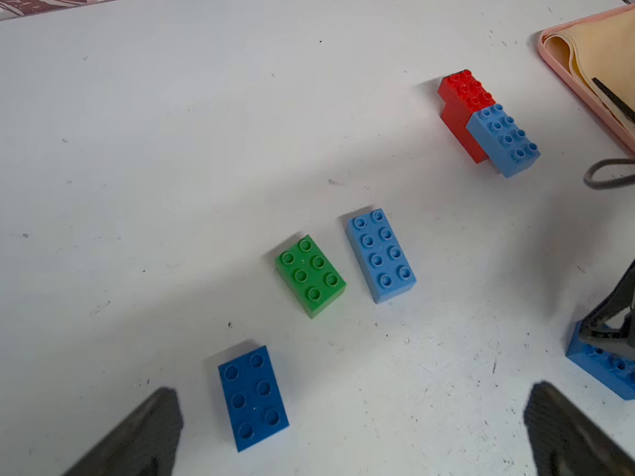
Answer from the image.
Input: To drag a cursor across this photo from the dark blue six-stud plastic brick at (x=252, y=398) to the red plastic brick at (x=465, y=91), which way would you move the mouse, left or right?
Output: right
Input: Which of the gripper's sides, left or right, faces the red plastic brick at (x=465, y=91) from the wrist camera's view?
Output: right
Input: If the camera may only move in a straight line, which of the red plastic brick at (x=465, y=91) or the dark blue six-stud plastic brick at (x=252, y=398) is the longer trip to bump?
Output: the red plastic brick
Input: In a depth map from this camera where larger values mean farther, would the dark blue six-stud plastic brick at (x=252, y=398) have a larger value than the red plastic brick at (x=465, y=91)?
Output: no
